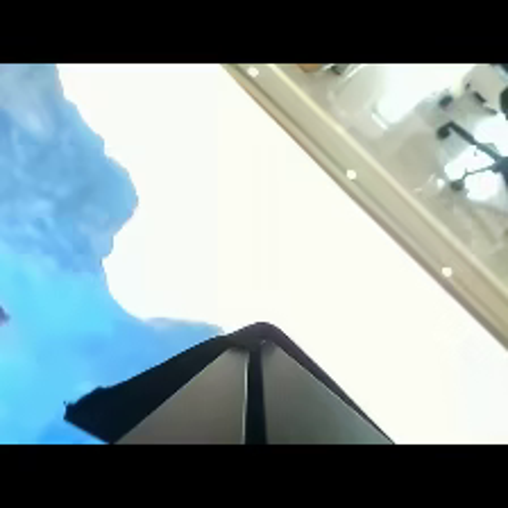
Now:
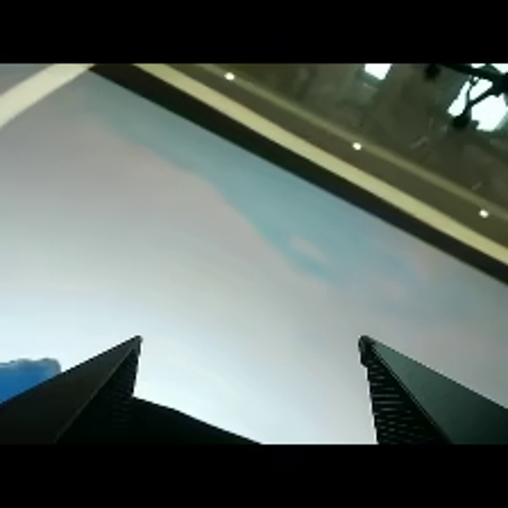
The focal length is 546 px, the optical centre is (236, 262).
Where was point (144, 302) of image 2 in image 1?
[254, 270]
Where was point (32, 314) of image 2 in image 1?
[180, 254]
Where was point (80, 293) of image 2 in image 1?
[212, 249]
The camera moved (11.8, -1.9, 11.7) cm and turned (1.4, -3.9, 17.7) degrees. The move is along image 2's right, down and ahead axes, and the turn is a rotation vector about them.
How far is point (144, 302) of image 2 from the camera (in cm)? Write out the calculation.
In image 1: (254, 270)
Lens distortion: small
Without the rotation = (254, 270) rotated by (-1.4, 3.9, -17.7) degrees = (294, 272)
Shift in x = 294 - 144 = 150 px
Pixels from centre = 294 - 236 = 58 px
Depth = (focal length * move right - pixels from centre * move ahead) / shift = (546 * 11.8 - 58 * 11.7) / 150 = (6442.8 - 678.6) / 150 = 5764.2 / 150 = 38.4 cm
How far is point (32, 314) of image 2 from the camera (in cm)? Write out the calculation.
In image 1: (180, 254)
Lens distortion: small
Without the rotation = (180, 254) rotated by (-1.4, 3.9, -17.7) degrees = (219, 279)
Shift in x = 219 - 32 = 187 px
Pixels from centre = 219 - 236 = -17 px
Depth = (focal length * move right - pixels from centre * move ahead) / shift = (546 * 11.8 - (-17) * 11.7) / 187 = (6442.8 - (-198.9)) / 187 = 6641.7 / 187 = 35.5 cm
